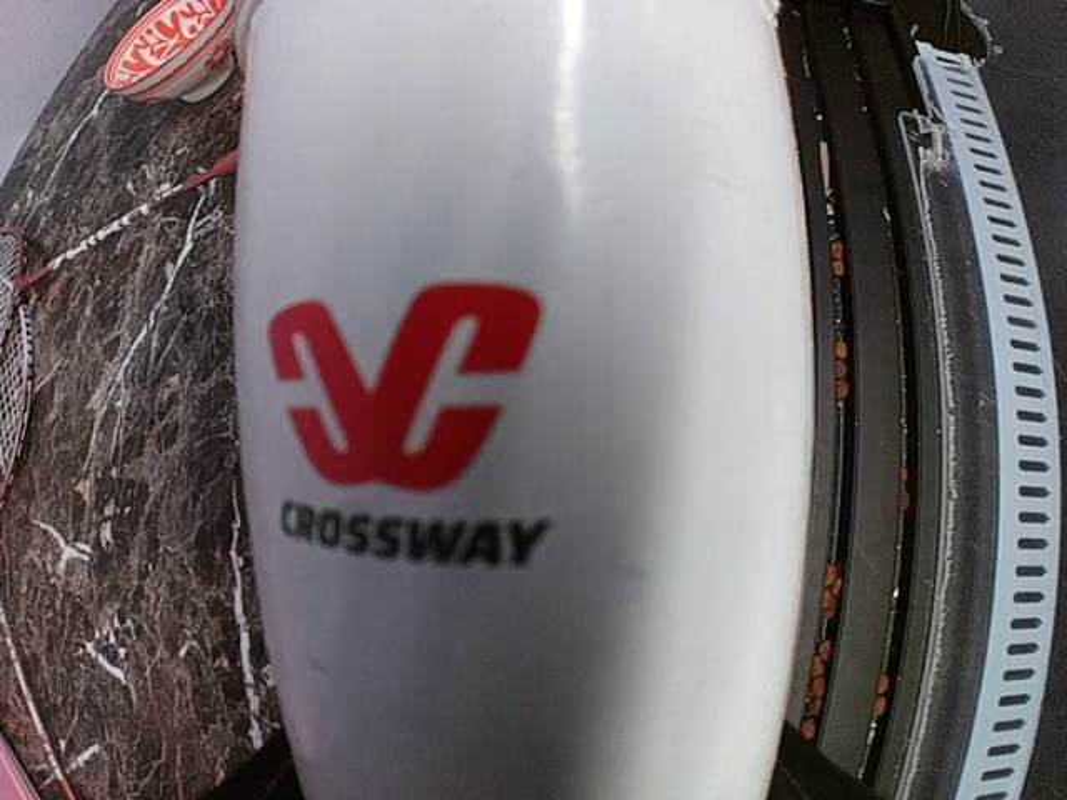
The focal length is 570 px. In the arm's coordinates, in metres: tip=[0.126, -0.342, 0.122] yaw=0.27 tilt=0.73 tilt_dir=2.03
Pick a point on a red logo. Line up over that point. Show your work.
Red logo: at (375, 415)
Going straight down, the gripper lands at: (532, 705)
Error right in the picture ≈ -0.003 m
Error up in the picture ≈ 0.037 m
Picture right, in the arm's axes = (cos(yaw), sin(yaw)) = (cos(0.27), sin(0.27)) = (0.964, 0.267)
Picture up, in the arm's axes = (-sin(yaw), cos(yaw)) = (-0.267, 0.964)
Move = error right × picture right + error up × picture up = -0.003 × (0.964, 0.267) + 0.037 × (-0.267, 0.964) = (-0.013, 0.035) m
Goal = tip + move = (0.126, -0.342) + (-0.013, 0.035) = (0.113, -0.307) m
Length of the move = √((-0.013)² + 0.035²) = 0.037 m
Lined up before moving (within 0.02 m)? 0.037 ≥ 0.02, so no
